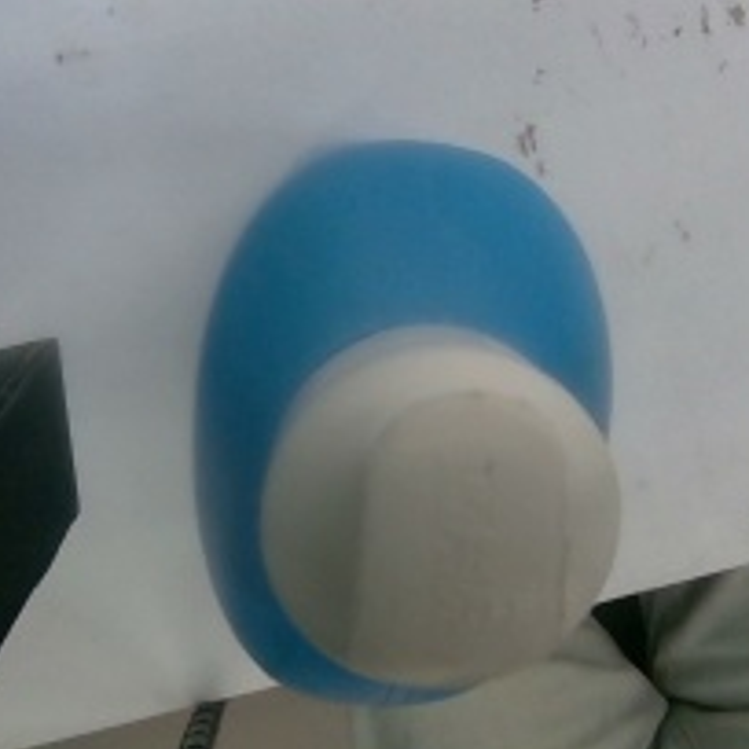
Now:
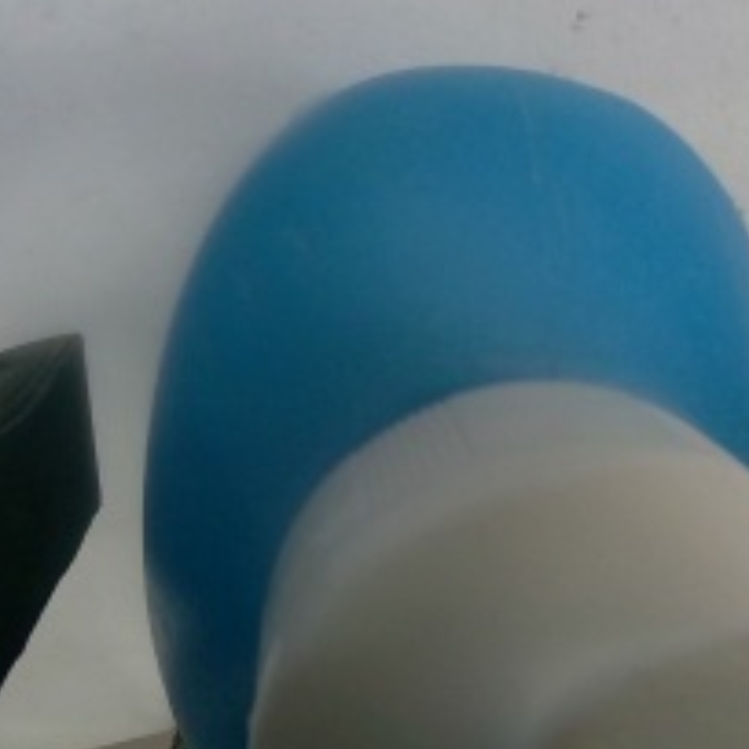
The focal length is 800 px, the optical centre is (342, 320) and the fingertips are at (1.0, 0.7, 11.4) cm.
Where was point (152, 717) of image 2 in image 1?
[175, 697]
